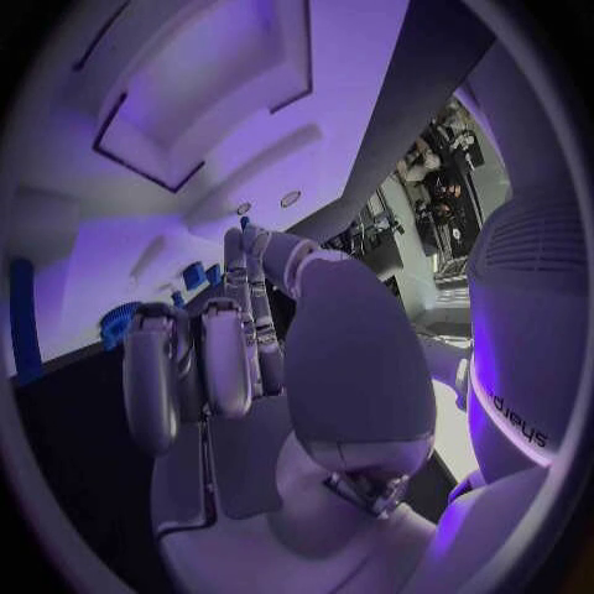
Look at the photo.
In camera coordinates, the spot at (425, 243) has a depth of 230 cm.
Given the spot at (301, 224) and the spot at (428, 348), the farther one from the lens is the spot at (428, 348).
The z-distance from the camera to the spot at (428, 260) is 242 cm.
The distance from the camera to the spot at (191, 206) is 9 cm.
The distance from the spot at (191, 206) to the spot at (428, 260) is 347 cm.
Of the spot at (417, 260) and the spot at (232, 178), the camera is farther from the spot at (417, 260).
